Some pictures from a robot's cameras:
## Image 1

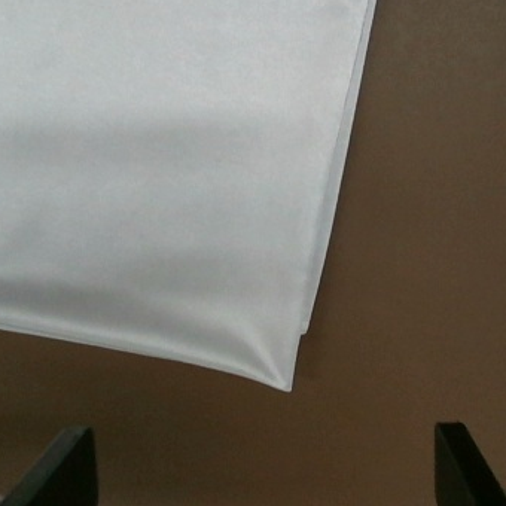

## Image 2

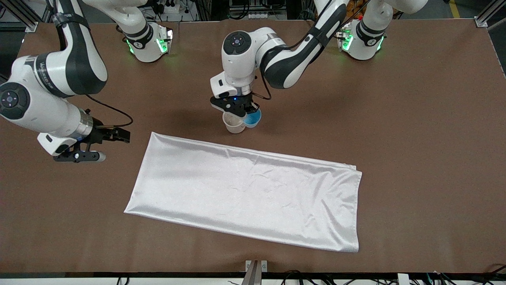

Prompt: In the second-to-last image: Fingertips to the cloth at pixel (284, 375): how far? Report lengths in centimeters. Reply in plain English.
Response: The cloth at pixel (284, 375) is located 26.7 cm from the end effector's fingertips.

